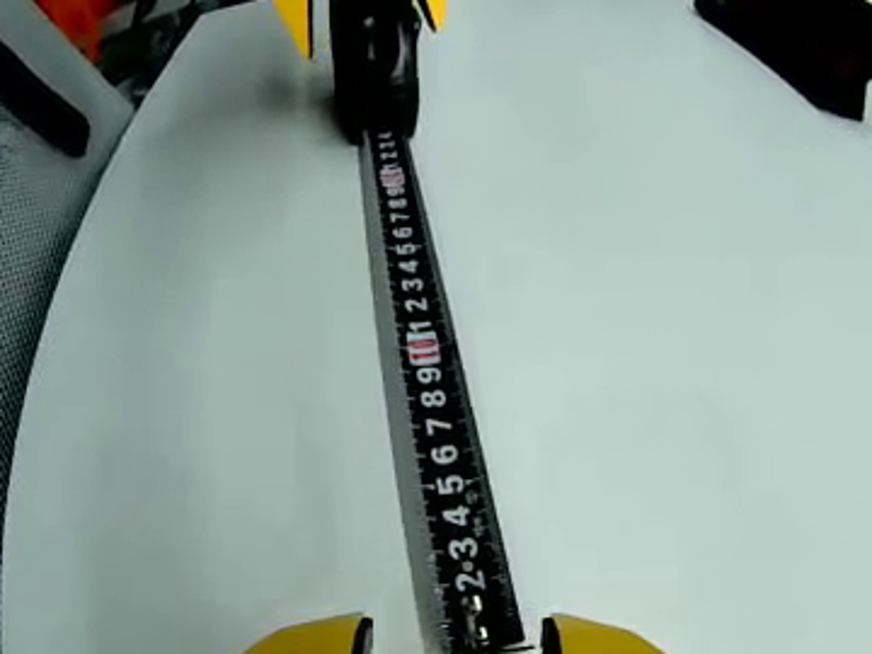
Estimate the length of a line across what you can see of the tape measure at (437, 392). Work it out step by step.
Actual span: about 2.5 cm
Endpoints: (394, 402), (465, 386)
Span in the image = sqrt((465 - 394)^2 + (402 - 386)^2) = 73 px
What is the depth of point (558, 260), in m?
0.22
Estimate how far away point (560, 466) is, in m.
0.17
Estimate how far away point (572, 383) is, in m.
0.19
